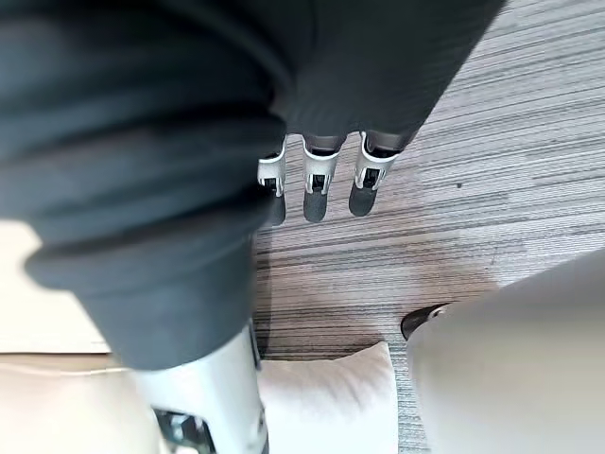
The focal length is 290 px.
As far as I can tell, the point at column 217, row 427 is 2.6in from the camera.
From the lens, the white cushion at column 331, row 398 is about 15.1in away.
The nearer to the camera, of the point at column 354, row 203 and the point at column 499, row 238, is the point at column 354, row 203.
